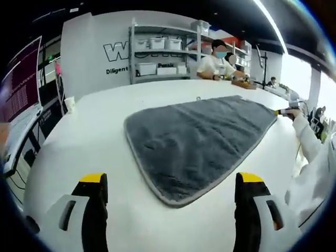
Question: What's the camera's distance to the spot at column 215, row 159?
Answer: Approximately 0.199 m

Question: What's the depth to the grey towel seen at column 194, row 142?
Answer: Approximately 0.249 m

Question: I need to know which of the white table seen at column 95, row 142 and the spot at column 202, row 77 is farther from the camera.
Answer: The spot at column 202, row 77

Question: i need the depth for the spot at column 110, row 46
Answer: Approximately 1.756 m

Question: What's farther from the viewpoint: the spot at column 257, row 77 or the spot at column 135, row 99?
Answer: The spot at column 257, row 77

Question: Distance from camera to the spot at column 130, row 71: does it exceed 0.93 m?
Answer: Yes

